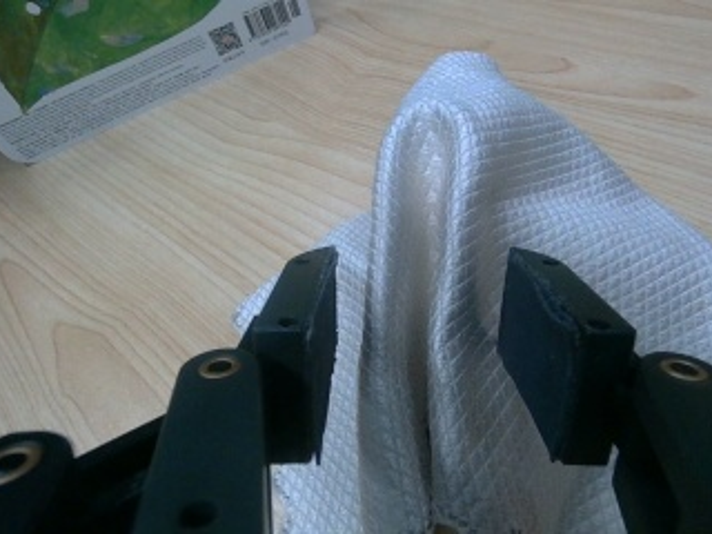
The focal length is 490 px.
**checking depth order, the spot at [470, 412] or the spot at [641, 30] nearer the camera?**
The spot at [470, 412].

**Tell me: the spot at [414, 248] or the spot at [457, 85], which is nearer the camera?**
The spot at [414, 248].

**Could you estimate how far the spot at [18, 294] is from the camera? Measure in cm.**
21.0 cm.

